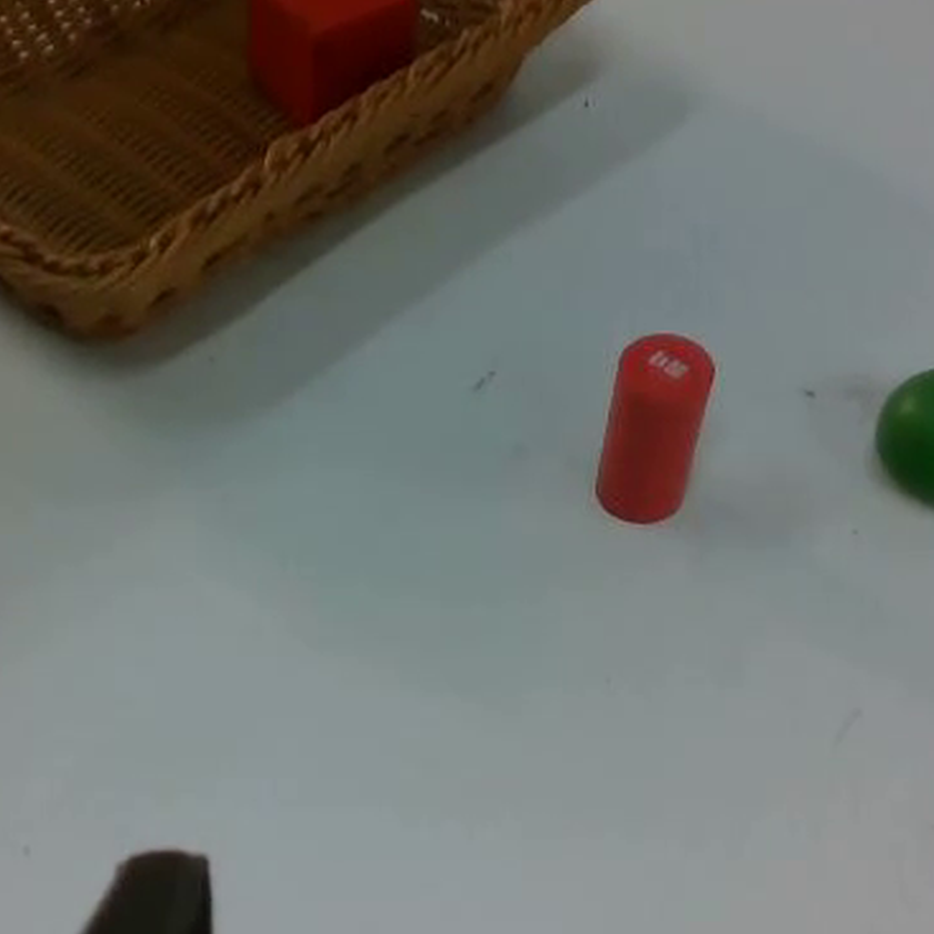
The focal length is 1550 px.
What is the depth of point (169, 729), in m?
0.458
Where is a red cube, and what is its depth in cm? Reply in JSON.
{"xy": [332, 11], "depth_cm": 58.7}
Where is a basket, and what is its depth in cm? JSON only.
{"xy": [49, 100], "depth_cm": 64.4}
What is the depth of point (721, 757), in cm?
44.7
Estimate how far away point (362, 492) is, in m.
0.518
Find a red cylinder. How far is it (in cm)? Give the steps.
Pixel: (665, 372)
Endpoints: (629, 521), (674, 336)
Size in pixels = sqrt((674 - 629)^2 + (521 - 336)^2) = 190 px
True size: about 6.3 cm
Distance from the camera = focal length * true size / size in pixels = 1550 * 6.3 / 190 = 51.4 cm
